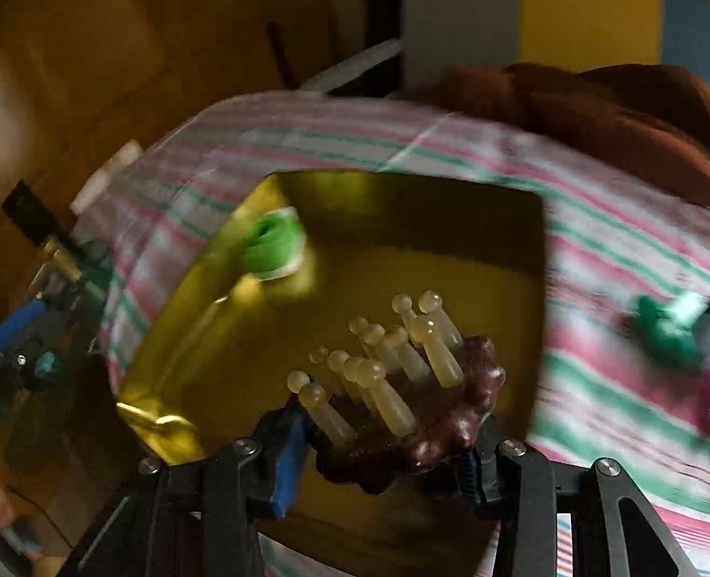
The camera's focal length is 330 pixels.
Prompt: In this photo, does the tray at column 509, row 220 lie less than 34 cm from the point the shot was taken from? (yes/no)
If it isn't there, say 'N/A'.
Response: yes

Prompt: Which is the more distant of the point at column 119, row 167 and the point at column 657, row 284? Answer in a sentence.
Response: The point at column 119, row 167 is more distant.

